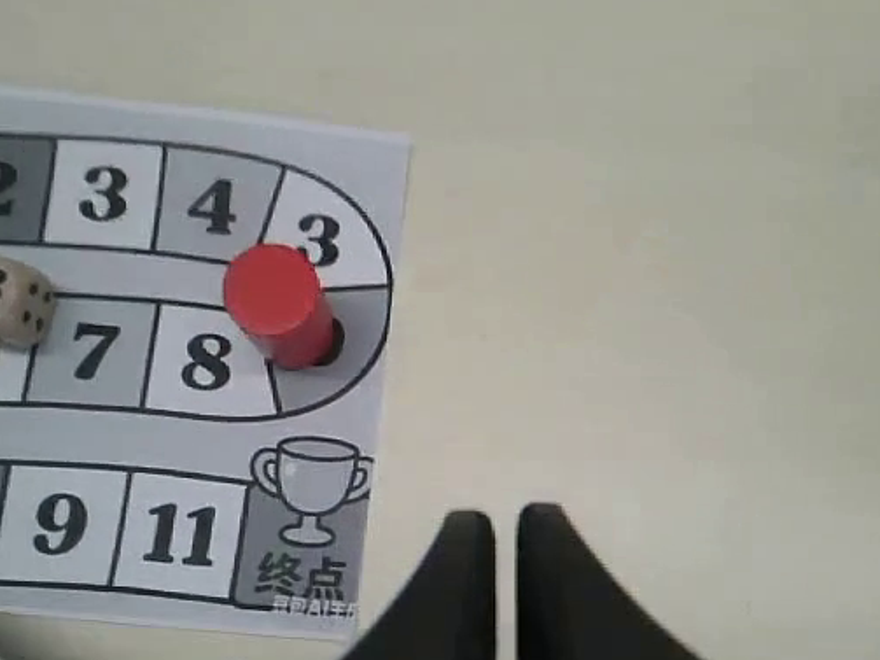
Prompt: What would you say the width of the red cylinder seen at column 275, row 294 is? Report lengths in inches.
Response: I'd estimate 1.3 inches.

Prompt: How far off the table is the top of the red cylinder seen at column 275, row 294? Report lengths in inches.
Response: It reaches 2.2 inches.

